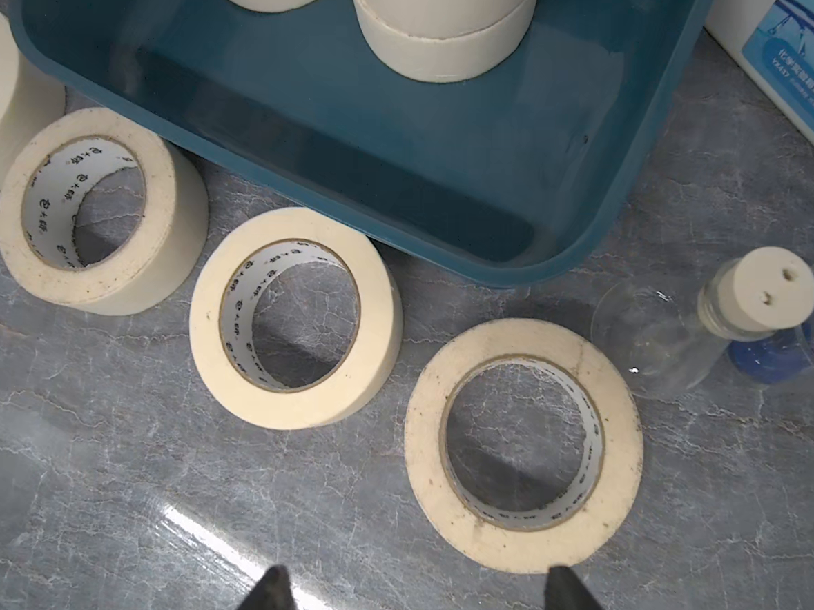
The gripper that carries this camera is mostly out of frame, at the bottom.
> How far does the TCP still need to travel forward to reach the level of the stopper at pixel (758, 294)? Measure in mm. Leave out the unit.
80
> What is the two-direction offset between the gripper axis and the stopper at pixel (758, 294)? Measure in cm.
right 11.2, then up 2.8
